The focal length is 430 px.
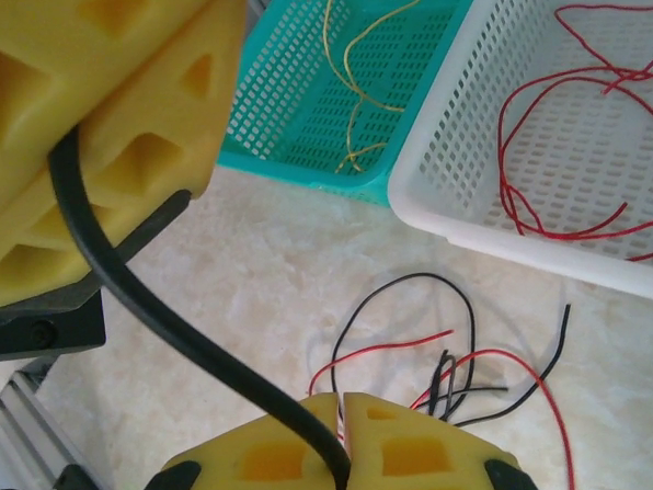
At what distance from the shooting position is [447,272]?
0.386 meters

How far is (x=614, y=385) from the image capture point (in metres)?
0.293

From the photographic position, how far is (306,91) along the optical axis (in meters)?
0.568

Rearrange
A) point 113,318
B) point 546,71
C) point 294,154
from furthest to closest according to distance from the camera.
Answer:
1. point 113,318
2. point 294,154
3. point 546,71

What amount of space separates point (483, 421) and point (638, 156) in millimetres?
247

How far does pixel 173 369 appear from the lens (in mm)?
489

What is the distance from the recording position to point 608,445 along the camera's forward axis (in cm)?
28.0

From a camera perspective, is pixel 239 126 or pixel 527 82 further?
pixel 239 126

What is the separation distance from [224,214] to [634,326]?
0.452 meters

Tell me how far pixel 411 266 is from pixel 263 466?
348 millimetres

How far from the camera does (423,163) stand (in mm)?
336

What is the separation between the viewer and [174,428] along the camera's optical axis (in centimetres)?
45.4

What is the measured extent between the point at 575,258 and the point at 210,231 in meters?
0.433

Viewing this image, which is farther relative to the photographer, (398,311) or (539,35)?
(539,35)

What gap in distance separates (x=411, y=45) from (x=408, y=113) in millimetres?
229

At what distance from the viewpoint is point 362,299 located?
415mm

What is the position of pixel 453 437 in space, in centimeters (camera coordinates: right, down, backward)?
(2.1, 3.2, -7.0)

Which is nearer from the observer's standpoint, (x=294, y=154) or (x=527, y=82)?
(x=527, y=82)

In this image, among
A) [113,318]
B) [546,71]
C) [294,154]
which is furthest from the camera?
[113,318]

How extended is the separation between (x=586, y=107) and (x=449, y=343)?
9.65 inches

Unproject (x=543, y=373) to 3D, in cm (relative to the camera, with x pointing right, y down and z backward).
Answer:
(16.2, 9.5, -31.5)

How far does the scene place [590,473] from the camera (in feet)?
0.915

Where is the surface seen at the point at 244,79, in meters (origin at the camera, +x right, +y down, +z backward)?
(-0.096, -0.194, -0.508)
